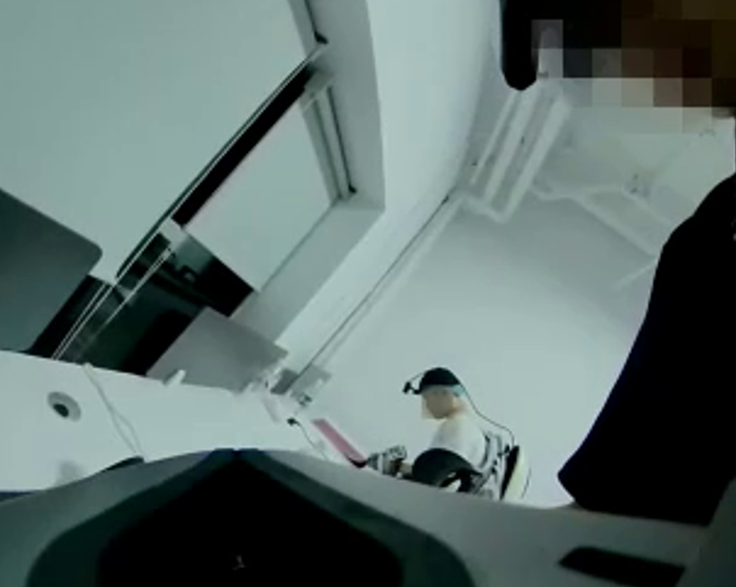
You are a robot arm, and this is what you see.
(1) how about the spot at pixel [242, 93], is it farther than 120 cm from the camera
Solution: no
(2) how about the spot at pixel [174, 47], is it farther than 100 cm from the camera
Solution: no
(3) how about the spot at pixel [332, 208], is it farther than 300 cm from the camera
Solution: no
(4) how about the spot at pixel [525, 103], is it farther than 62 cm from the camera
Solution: yes
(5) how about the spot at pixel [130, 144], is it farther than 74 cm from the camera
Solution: no
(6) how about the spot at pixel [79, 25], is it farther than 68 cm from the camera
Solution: no
